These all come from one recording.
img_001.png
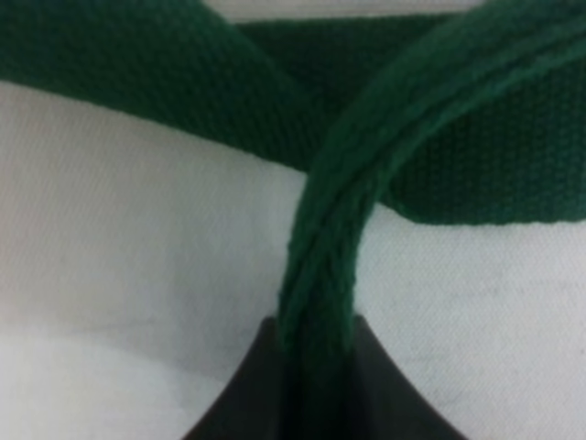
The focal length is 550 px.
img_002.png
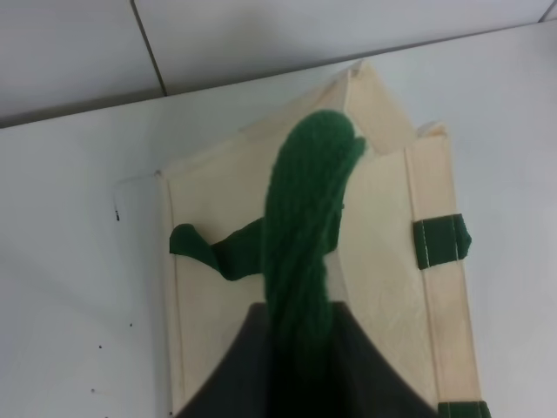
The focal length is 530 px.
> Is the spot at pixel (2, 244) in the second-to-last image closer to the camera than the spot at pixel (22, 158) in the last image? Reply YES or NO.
YES.
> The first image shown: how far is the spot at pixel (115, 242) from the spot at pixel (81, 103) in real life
Approximately 30 mm.
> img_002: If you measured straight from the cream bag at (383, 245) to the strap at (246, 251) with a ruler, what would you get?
Approximately 119 mm.
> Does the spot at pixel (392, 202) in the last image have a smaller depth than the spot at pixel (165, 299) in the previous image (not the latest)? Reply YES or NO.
NO.
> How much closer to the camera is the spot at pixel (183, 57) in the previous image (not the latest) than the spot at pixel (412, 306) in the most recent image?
355 mm.
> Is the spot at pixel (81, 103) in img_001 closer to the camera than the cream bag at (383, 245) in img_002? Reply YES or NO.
YES.
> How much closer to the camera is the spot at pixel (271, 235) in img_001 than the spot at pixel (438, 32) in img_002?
418 mm.
